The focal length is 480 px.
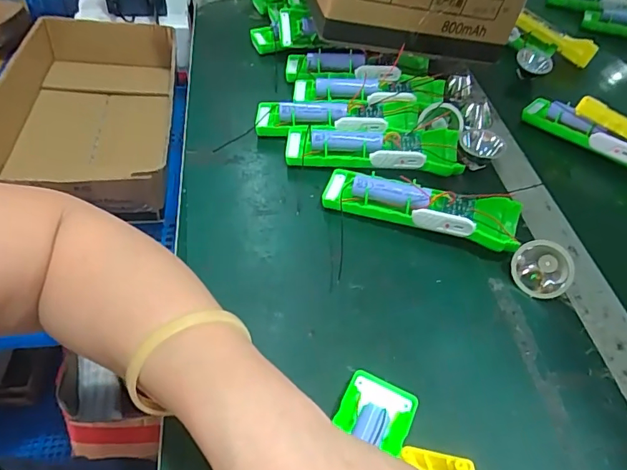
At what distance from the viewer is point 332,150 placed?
45.1 cm

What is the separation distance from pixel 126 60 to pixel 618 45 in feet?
2.751

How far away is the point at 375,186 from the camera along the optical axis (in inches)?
15.86

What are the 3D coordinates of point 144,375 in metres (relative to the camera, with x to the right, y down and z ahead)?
(-0.076, 0.064, 0.224)

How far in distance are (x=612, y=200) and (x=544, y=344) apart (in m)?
0.259

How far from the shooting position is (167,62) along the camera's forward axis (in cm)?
90.8

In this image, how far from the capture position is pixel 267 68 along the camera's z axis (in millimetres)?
586

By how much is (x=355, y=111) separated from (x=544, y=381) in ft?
0.970

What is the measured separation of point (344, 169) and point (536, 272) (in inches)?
7.44

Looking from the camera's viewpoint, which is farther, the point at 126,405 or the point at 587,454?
the point at 126,405

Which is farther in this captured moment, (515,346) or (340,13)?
(340,13)

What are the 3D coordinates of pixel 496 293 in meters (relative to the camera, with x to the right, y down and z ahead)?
(0.143, 0.046, 0.371)

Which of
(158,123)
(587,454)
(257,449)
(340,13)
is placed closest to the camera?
(257,449)

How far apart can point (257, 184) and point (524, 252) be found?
0.237 m

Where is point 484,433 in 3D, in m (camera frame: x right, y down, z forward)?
(0.106, 0.123, 0.295)

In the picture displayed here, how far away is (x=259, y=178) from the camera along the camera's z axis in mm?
451

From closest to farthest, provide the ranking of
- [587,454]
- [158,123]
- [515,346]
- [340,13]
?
[587,454] < [515,346] < [340,13] < [158,123]

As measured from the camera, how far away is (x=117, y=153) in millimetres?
856

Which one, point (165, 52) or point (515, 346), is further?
point (165, 52)

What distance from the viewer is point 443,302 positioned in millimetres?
362

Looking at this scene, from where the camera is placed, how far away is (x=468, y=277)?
14.99 inches

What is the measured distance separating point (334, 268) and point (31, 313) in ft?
0.665

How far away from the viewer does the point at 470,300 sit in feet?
1.198
